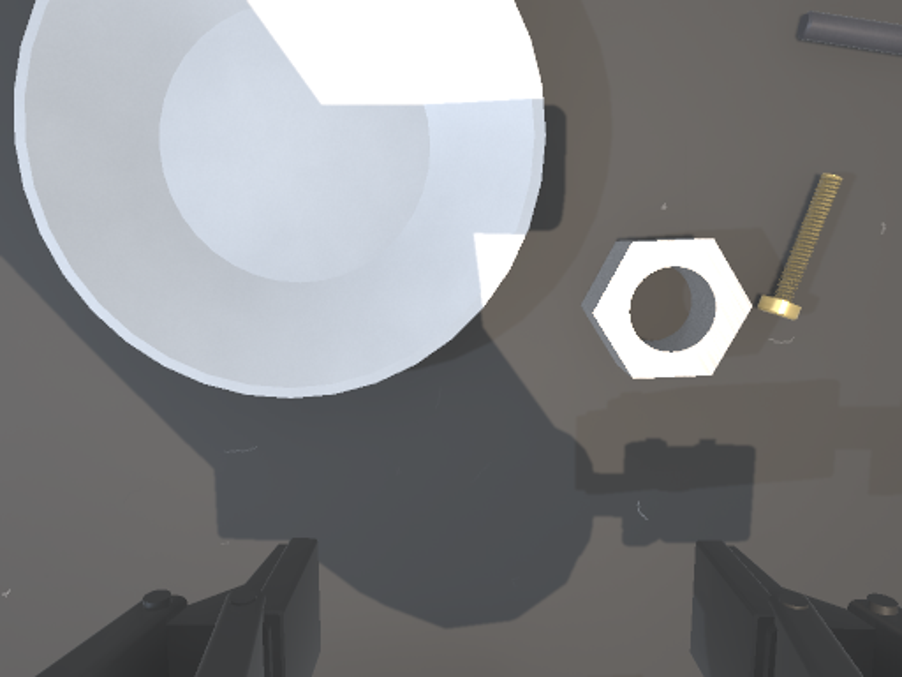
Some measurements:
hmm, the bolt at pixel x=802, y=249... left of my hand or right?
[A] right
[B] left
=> A
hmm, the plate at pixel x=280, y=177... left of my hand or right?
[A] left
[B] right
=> A
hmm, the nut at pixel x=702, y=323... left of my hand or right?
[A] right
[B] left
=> A
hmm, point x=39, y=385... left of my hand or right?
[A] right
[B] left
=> B
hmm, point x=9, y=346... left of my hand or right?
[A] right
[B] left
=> B
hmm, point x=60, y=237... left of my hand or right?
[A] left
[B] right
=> A
